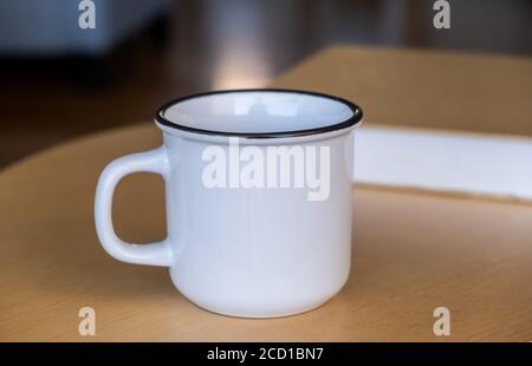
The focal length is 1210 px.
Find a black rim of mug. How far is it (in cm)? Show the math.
Location: (280, 134)
Edges: (155, 115), (361, 115)
Span in pixels = 361 − 155 = 206 px
True span ≈ 9.0 cm
Depth = focal length × true span ÷ span in pixels = 1210 × 9.0 ÷ 206 = 52.9 cm
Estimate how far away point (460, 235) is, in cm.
64.6
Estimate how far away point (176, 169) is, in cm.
52.8
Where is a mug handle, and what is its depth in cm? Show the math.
Location: (105, 208)
Edges: (129, 155), (130, 262)
Span in pixels = √((130 − 129)² + (262 − 155)²) = 107 px
True span ≈ 4.7 cm
Depth = focal length × true span ÷ span in pixels = 1210 × 4.7 ÷ 107 = 53.1 cm
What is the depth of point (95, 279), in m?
0.587
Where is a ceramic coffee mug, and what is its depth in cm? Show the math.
Location: (248, 198)
Edges: (116, 257), (352, 151)
Span in pixels = √((352 − 116)² + (257 − 151)²) = 259 px
True span ≈ 11.3 cm
Depth = focal length × true span ÷ span in pixels = 1210 × 11.3 ÷ 259 = 52.8 cm
